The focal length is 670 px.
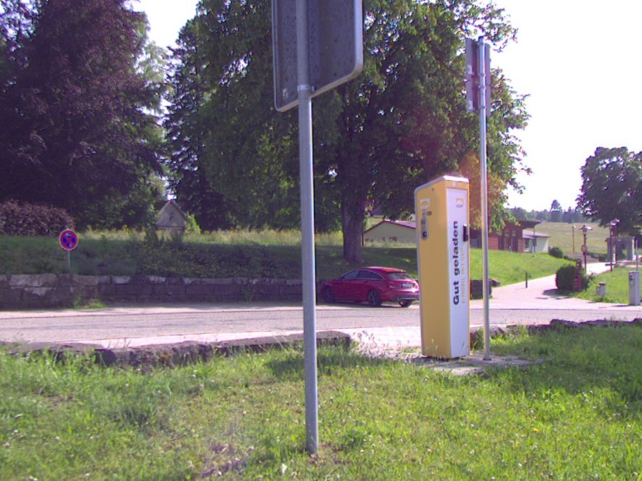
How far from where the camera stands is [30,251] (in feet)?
76.0

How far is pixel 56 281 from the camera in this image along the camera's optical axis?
19063mm

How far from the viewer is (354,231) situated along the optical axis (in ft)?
110

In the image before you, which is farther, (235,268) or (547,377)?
(235,268)

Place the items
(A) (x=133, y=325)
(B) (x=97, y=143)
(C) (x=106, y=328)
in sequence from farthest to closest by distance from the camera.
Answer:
1. (B) (x=97, y=143)
2. (A) (x=133, y=325)
3. (C) (x=106, y=328)

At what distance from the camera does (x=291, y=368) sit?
5563 mm

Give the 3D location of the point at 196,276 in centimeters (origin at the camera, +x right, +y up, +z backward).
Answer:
(-474, -131, -2534)

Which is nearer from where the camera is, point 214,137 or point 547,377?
point 547,377

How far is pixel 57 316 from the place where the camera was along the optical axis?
651 inches

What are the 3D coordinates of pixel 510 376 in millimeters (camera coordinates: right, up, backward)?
(1720, -1192, -6146)

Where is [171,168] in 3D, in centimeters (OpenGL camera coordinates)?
(-1763, 815, -7904)

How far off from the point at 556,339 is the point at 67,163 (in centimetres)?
4422

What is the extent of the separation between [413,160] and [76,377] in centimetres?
2782

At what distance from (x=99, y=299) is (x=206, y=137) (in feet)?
38.5

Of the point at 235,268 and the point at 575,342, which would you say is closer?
the point at 575,342

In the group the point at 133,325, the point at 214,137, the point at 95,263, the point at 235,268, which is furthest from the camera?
the point at 214,137

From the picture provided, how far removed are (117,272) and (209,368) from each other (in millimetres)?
19116

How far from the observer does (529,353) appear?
7320 mm

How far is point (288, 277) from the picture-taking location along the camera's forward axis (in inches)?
1101

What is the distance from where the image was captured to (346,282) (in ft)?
85.1

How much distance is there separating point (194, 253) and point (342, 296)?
6.71m

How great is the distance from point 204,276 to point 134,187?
37.8m

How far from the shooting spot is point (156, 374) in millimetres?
5212
